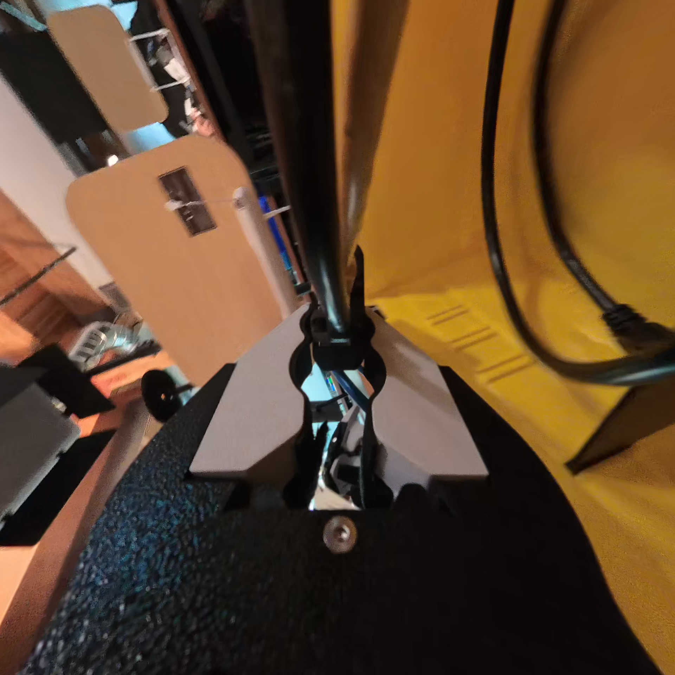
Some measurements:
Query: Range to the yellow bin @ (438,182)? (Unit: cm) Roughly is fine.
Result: 17 cm.
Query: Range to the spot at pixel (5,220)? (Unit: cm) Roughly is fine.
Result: 281 cm.
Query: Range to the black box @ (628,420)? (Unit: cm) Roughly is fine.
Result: 8 cm.
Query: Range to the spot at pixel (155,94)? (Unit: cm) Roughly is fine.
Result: 117 cm.
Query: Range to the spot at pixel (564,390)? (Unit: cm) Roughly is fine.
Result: 12 cm.
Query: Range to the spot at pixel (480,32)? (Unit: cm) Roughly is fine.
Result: 13 cm.
